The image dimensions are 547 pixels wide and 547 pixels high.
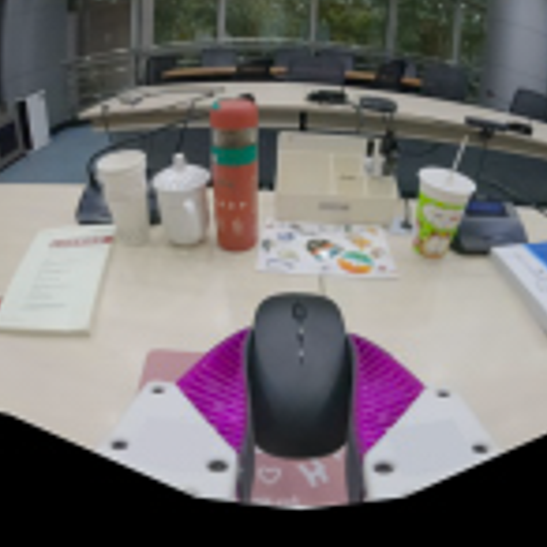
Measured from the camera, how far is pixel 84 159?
2749 mm

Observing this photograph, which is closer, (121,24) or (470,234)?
(470,234)

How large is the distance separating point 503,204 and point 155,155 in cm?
191.2

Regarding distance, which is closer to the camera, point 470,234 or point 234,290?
point 234,290

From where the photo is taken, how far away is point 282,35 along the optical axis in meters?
3.958

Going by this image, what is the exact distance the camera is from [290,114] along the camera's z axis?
4.827 ft

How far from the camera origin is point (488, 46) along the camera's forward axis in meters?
2.660

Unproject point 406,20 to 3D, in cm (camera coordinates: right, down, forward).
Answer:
(208.0, -391.6, 370.6)

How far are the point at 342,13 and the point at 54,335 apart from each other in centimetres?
537.6

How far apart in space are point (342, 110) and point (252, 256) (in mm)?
1215

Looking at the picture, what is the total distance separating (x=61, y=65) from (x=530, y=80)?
6632 mm

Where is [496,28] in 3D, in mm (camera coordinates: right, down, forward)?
(2705, -2841, 2391)

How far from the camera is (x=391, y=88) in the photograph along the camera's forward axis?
8.013ft

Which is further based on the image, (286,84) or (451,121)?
(286,84)

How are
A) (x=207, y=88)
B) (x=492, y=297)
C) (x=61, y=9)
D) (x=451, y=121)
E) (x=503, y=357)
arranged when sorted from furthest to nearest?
1. (x=61, y=9)
2. (x=207, y=88)
3. (x=451, y=121)
4. (x=492, y=297)
5. (x=503, y=357)

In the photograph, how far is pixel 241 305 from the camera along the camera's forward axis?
16.71 inches

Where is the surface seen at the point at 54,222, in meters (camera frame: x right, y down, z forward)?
(-0.459, -0.080, 0.564)

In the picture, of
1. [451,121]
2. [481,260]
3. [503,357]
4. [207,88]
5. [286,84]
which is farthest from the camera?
[286,84]

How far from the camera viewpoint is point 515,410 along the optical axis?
27.0 centimetres

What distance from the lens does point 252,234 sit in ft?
1.650

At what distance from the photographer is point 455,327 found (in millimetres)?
380

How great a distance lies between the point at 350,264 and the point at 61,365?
1.409 feet

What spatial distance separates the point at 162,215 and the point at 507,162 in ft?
9.049
